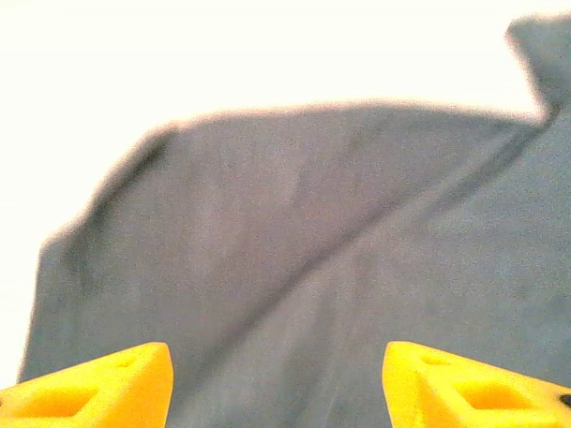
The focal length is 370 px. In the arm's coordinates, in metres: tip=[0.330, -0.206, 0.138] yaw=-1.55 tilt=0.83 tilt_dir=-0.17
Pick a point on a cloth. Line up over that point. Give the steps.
Cloth: pixel (272, 245)
Going straight down, the gripper lands at: (236, 362)
Offset right in the picture ≈ 0.021 m
Offset up in the picture ≈ 0.070 m
Picture right, in the arm's axes = (cos(yaw), sin(yaw)) = (cos(-1.55), sin(-1.55)) = (0.021, -1.000)
Picture up, in the arm's axes = (-sin(yaw), cos(yaw)) = (1.000, 0.021)
Move = offset right × picture right + offset up × picture up = 0.021 × (0.021, -1.000) + 0.070 × (1.000, 0.021) = (0.070, -0.020) m
Goal = tip + move = (0.330, -0.206) + (0.070, -0.020) = (0.400, -0.226) m
Length of the move = √(0.070² + (-0.020)²) = 0.073 m
Already lined up (within 0.02 m)? 0.073 ≥ 0.02, so no
